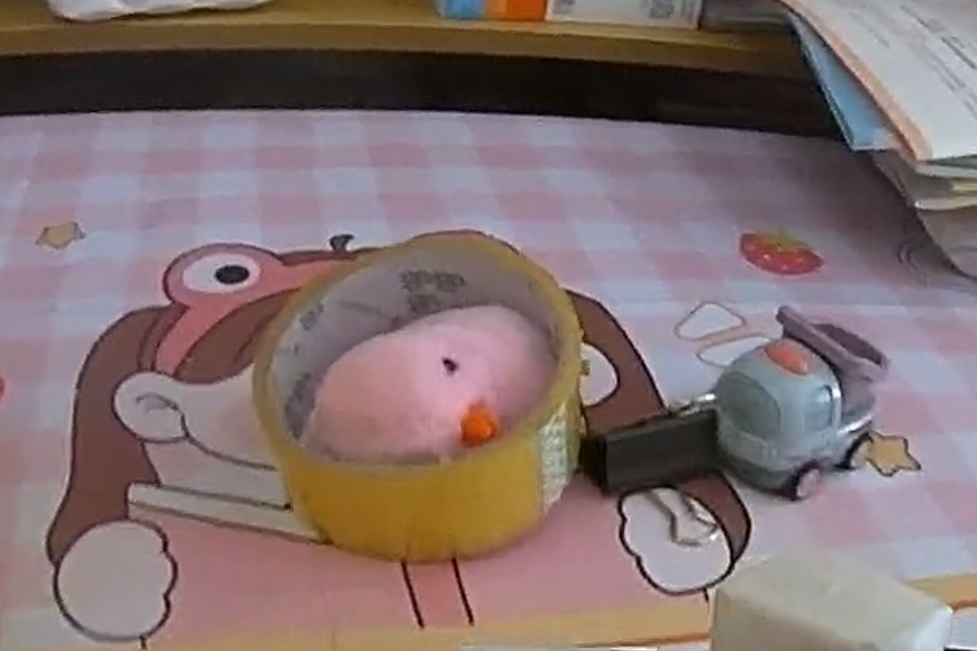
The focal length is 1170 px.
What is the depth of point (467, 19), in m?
0.574
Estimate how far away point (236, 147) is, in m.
0.511
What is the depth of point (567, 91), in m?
0.608
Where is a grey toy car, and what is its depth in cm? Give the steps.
Position in the image: (796, 397)
Endpoints: (755, 484), (834, 324)
Apparent size = sqrt((834 - 755)**2 + (484 - 324)**2) = 178 px
Actual size ~ 5.6 cm
Depth = focal length * actual size / apparent size = 1170 * 5.6 / 178 = 36.8 cm
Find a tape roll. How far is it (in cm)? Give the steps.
Position in the image: (476, 503)
Endpoints: (277, 455), (581, 350)
Apparent size = sqrt((581 - 277)**2 + (455 - 350)**2) = 322 px
Actual size ~ 8.5 cm
Depth = focal length * actual size / apparent size = 1170 * 8.5 / 322 = 30.9 cm
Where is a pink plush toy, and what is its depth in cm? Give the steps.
Position in the image: (423, 391)
Endpoints: (304, 439), (548, 343)
Apparent size = sqrt((548 - 304)**2 + (439 - 343)**2) = 262 px
Actual size ~ 7.1 cm
Depth = focal length * actual size / apparent size = 1170 * 7.1 / 262 = 31.7 cm
